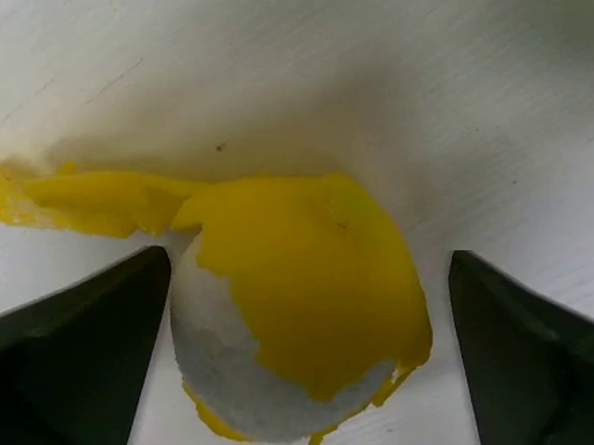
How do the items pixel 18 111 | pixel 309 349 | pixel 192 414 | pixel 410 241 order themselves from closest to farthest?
pixel 309 349 → pixel 18 111 → pixel 410 241 → pixel 192 414

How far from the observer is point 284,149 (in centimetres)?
14.0

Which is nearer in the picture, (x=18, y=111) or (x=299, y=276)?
(x=299, y=276)

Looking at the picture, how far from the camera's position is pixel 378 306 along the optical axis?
0.380ft

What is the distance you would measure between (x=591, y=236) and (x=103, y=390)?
5.50 inches

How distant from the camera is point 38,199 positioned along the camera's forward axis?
0.14 meters

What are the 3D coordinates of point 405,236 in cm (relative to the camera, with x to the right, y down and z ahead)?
(3.2, 0.4, 15.6)

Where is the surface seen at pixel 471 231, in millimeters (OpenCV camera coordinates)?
(52, 3, 156)

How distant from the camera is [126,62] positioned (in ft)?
0.42

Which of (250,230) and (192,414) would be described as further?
(192,414)

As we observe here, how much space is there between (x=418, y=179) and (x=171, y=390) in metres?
0.12

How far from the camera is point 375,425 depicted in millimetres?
208

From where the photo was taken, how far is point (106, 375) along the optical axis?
4.45 inches

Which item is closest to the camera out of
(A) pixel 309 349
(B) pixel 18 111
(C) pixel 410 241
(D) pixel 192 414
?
(A) pixel 309 349

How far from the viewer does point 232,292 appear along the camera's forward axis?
114 mm

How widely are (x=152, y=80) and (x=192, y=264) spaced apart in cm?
4.7

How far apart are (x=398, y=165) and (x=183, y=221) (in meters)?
0.06

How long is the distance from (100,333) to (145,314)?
2.6 centimetres

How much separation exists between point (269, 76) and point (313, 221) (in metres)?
0.04

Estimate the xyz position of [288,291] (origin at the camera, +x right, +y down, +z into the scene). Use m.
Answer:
(-0.002, 0.014, 0.113)

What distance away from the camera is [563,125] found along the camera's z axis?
0.446 feet

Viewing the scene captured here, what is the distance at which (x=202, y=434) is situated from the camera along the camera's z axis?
21.1 centimetres

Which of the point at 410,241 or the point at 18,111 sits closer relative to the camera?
the point at 18,111
